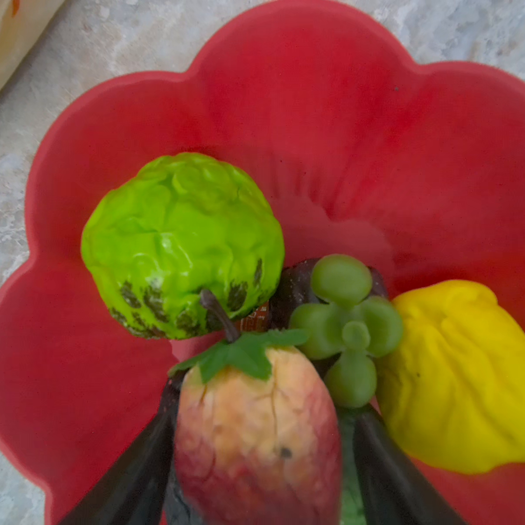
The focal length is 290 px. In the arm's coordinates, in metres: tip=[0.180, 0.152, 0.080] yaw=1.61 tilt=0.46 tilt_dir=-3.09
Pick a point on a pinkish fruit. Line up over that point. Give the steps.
Pinkish fruit: pixel (257, 442)
Where the gripper would land: (268, 430)
Error right in the picture ≈ -0.004 m
Error up in the picture ≈ 0.009 m (measured parallel to the ground, though from here the point appears below the landing spot)
Picture right, in the arm's axes = (cos(yaw), sin(yaw)) = (cos(1.61), sin(1.61)) = (-0.039, 0.999)
Picture up, in the arm's axes = (-sin(yaw), cos(yaw)) = (-0.999, -0.039)
Move = error right * picture right + error up * picture up = -0.004 * (-0.039, 0.999) + 0.009 * (-0.999, -0.039) = (-0.009, -0.004) m
Goal = tip + move = (0.180, 0.152) + (-0.009, -0.004) = (0.171, 0.148) m
Length of the move = sqrt((-0.009)^2 + (-0.004)^2) = 0.010 m
Already lined up (within 0.02 m)? 0.010 < 0.02, so yes
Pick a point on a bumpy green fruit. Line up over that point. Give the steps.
Bumpy green fruit: pixel (184, 232)
Where the gripper would land: (268, 430)
Error right in the picture ≈ -0.026 m
Error up in the picture ≈ 0.059 m
Picture right, in the arm's axes = (cos(yaw), sin(yaw)) = (cos(1.61), sin(1.61)) = (-0.039, 0.999)
Picture up, in the arm's axes = (-sin(yaw), cos(yaw)) = (-0.999, -0.039)
Move = error right * picture right + error up * picture up = -0.026 * (-0.039, 0.999) + 0.059 * (-0.999, -0.039) = (-0.058, -0.028) m
Goal = tip + move = (0.180, 0.152) + (-0.058, -0.028) = (0.122, 0.124) m
Length of the move = sqrt((-0.058)^2 + (-0.028)^2) = 0.064 m
Already lined up (within 0.02 m)? 0.064 >= 0.02, so no
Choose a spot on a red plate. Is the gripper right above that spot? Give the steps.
Red plate: pixel (414, 166)
Where the gripper would land: (268, 430)
Error right in the picture ≈ 0.067 m
Error up in the picture ≈ 0.092 m
Picture right, in the arm's axes = (cos(yaw), sin(yaw)) = (cos(1.61), sin(1.61)) = (-0.039, 0.999)
Picture up, in the arm's axes = (-sin(yaw), cos(yaw)) = (-0.999, -0.039)
Move = error right * picture right + error up * picture up = 0.067 * (-0.039, 0.999) + 0.092 * (-0.999, -0.039) = (-0.095, 0.063) m
Goal = tip + move = (0.180, 0.152) + (-0.095, 0.063) = (0.085, 0.215) m
Length of the move = sqrt((-0.095)^2 + 0.063^2) = 0.114 m
Lined up (within 0.02 m)? 0.114 >= 0.02, so no
